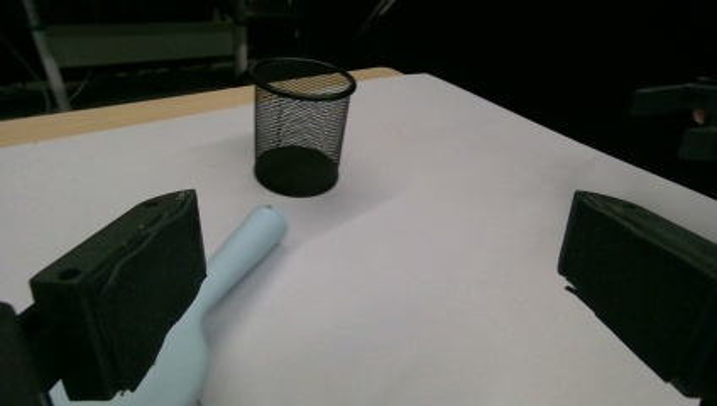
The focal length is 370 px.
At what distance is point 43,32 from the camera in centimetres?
122.0

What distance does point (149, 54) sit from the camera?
1503 mm

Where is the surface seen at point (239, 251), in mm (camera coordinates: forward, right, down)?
(240, -78, 31)

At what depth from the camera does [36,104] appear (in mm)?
1529

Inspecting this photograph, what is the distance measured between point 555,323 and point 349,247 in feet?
0.537

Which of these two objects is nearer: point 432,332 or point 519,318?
point 432,332

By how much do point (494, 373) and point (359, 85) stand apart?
18.47 inches

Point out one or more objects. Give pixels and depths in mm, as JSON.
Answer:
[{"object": "cup", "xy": [301, 127], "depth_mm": 295}, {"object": "brush handle", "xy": [246, 246], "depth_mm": 245}]

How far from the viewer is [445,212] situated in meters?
0.355

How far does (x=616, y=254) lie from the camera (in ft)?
0.251

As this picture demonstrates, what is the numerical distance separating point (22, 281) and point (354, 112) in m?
0.382

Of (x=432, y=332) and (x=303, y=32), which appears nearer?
(x=432, y=332)

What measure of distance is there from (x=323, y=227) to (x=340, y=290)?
0.066m

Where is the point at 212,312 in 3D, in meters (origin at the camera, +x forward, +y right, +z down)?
(0.230, -0.092, 0.068)

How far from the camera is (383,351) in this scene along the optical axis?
228 mm

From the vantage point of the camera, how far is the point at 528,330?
0.260 m

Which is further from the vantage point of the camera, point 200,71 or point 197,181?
point 200,71

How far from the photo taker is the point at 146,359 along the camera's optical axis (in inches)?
2.76
